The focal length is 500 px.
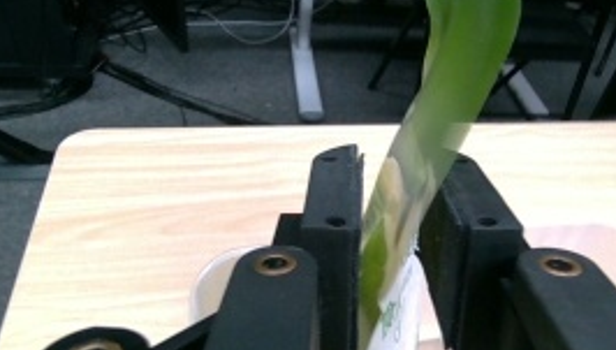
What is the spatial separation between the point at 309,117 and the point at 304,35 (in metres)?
0.368

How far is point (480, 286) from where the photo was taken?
8.0cm

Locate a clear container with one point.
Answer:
[607, 260]

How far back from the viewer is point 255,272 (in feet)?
0.242

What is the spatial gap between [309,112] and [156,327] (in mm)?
1190

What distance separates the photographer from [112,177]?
0.386 metres

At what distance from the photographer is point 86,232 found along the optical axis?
1.140 feet

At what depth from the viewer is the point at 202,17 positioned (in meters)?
1.879

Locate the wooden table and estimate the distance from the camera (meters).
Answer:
(154, 200), 0.373 meters

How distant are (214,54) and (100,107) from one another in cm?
42.3

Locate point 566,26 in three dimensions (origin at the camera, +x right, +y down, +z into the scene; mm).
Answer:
(607, -349, 1135)

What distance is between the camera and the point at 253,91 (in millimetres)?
1565

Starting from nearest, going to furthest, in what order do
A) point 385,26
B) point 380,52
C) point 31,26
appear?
point 31,26
point 380,52
point 385,26

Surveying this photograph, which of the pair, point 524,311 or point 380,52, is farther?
point 380,52

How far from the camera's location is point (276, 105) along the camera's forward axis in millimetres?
1527

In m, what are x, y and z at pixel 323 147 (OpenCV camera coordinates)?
(0.014, -0.023, 0.430)

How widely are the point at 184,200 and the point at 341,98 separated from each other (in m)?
1.219

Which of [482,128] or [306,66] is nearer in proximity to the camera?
[482,128]

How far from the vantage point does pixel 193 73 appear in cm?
161.5
